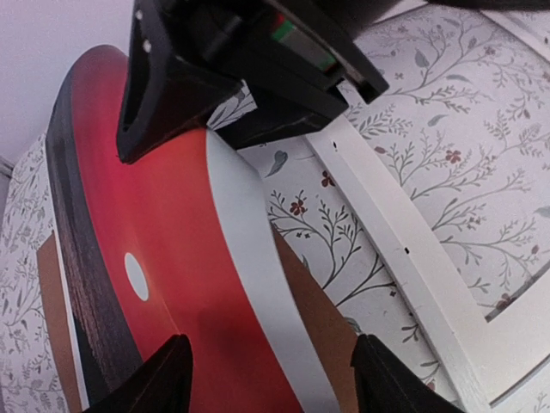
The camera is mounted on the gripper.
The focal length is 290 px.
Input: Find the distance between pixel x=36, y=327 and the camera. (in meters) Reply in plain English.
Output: In camera coordinates, pixel x=36, y=327 has a depth of 0.272 m.
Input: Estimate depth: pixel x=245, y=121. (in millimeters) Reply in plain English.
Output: In this image, the depth of pixel x=245, y=121 is roughly 125 mm.
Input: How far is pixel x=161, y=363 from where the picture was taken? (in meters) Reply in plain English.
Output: Pixel x=161, y=363 lies at roughly 0.072 m from the camera.
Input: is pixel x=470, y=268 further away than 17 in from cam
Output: Nope.
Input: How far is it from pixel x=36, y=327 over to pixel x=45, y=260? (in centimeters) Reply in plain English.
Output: The 3D distance between pixel x=36, y=327 and pixel x=45, y=260 comes to 9.3 cm.
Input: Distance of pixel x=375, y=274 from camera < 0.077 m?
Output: Nope.
